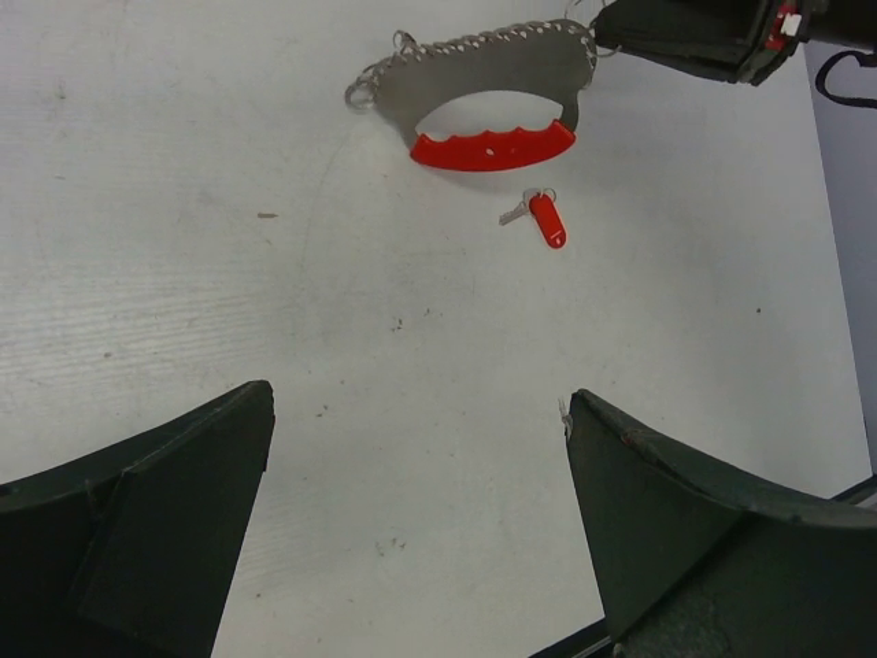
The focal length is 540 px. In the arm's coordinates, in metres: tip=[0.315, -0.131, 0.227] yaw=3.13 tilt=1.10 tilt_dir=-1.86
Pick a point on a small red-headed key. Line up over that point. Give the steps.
Small red-headed key: pixel (537, 202)
Going straight down, the gripper lands at: (266, 404)
Offset right in the image ≈ 0.206 m
Offset up in the image ≈ 0.169 m
Image right, in the arm's axes = (cos(yaw), sin(yaw)) = (cos(3.13), sin(3.13)) = (-1.000, 0.012)
Image up, in the arm's axes = (-sin(yaw), cos(yaw)) = (-0.012, -1.000)
Move = offset right · image right + offset up · image up = 0.206 · (-1.000, 0.012) + 0.169 · (-0.012, -1.000) = (-0.208, -0.167) m
Goal = tip + move = (0.315, -0.131) + (-0.208, -0.167) = (0.107, -0.298) m
Distance to move = √((-0.208)² + (-0.167)²) = 0.267 m
Already lined up (within 0.02 m)? 0.267 ≥ 0.02, so no
